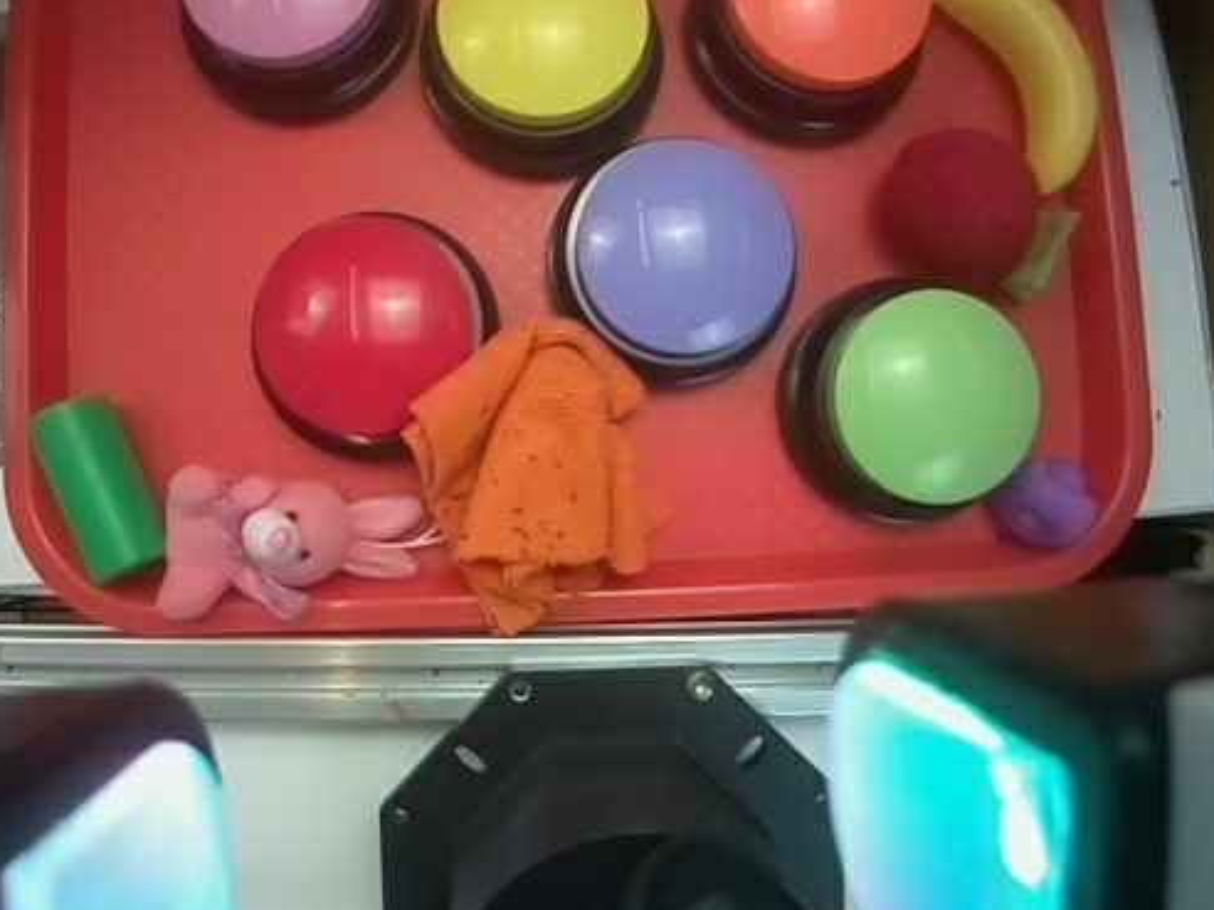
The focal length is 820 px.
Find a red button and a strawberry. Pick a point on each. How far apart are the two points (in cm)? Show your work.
Red button: pixel (359, 326), depth ≈ 26.6 cm
Strawberry: pixel (958, 203), depth ≈ 25.9 cm
Gap in the image plane ≈ 20.0 cm
Depth gap = 26.6 - 25.9 = 0.7 cm
Straight-line distance = sqrt(gap in the image plane^2 + depth gap^2) = sqrt(20.0^2 + 0.7^2) = 20.0 cm
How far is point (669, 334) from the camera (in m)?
0.27
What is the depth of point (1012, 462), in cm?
26.6
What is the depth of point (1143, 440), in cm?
28.0
